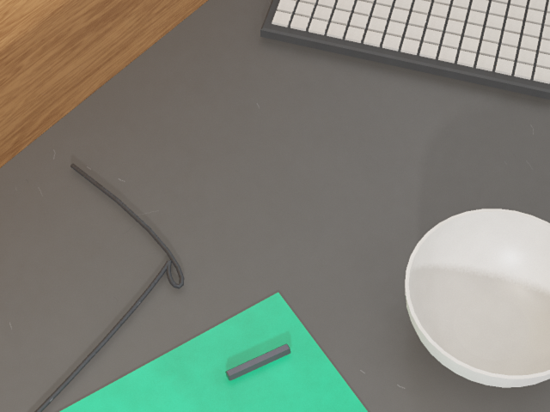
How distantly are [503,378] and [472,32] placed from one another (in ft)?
1.362

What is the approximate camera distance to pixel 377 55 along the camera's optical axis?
1204 millimetres

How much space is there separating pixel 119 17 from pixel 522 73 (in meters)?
0.537

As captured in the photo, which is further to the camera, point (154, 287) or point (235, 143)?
point (235, 143)

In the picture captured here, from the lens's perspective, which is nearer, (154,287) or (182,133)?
(154,287)

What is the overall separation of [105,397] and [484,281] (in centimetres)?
34.2

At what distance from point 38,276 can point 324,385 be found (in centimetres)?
27.0

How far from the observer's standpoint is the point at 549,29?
1.222 m

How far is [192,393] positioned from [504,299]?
28.4 cm

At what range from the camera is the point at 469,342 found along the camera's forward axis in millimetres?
1029

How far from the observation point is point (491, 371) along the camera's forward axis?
39.78 inches

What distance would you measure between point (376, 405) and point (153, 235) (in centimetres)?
25.2

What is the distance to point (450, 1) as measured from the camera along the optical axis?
1246mm

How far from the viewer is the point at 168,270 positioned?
3.480ft

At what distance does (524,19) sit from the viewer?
1234 mm

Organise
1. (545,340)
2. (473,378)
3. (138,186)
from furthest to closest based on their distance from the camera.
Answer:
(138,186)
(545,340)
(473,378)

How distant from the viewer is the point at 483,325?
1.039 m

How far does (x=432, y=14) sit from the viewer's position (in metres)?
1.231

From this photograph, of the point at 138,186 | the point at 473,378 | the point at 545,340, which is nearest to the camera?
the point at 473,378

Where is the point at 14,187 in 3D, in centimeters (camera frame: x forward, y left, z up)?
(111.6, 24.1, 1.7)

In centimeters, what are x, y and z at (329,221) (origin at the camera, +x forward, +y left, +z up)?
(110.2, -5.0, -1.4)

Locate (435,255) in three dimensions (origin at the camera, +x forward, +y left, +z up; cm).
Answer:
(103.9, -13.8, -4.3)

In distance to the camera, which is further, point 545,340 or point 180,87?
point 180,87
